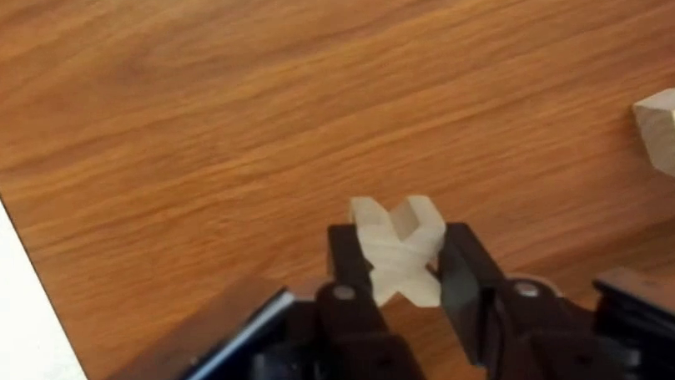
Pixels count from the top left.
> What is the distance between the camera and the spot at pixel (x=609, y=143)? Answer in a sentence.
The camera sees the spot at pixel (x=609, y=143) at a depth of 25.1 centimeters.
> Report the point-to-point distance between the spot at pixel (x=305, y=46) and the spot at pixel (x=484, y=78). Answer in a sentence.
Measured in 3D, the distance from the spot at pixel (x=305, y=46) to the spot at pixel (x=484, y=78) is 7.1 centimeters.
> Depth-wise, the spot at pixel (x=295, y=83) or the spot at pixel (x=504, y=298): which comes first? Answer in a sentence.
Looking at the spot at pixel (x=295, y=83) and the spot at pixel (x=504, y=298), the camera sits closer to the spot at pixel (x=504, y=298).
> What distance separates the spot at pixel (x=305, y=46) from the camera? Answer in a sentence.
In this image, the depth of the spot at pixel (x=305, y=46) is roughly 24.0 centimeters.
> distance from camera to the spot at pixel (x=484, y=78)? Answer in a sentence.
Looking through the camera, the spot at pixel (x=484, y=78) is about 24.5 centimeters away.
> Tell me how far into the scene the spot at pixel (x=587, y=355) sits, measured from the camera. Answer in a sentence.
Seen from the camera, the spot at pixel (x=587, y=355) lies at a depth of 10.1 centimeters.
> How far off is the spot at pixel (x=70, y=307) from whoever took this picture? Answer in a sentence.
The distance between the lens and the spot at pixel (x=70, y=307) is 26.3 centimeters.
> How far off is the spot at pixel (x=70, y=307) from the spot at pixel (x=295, y=83)? Answer in a sentence.
distance from the spot at pixel (x=295, y=83) to the spot at pixel (x=70, y=307) is roughly 13.9 centimeters
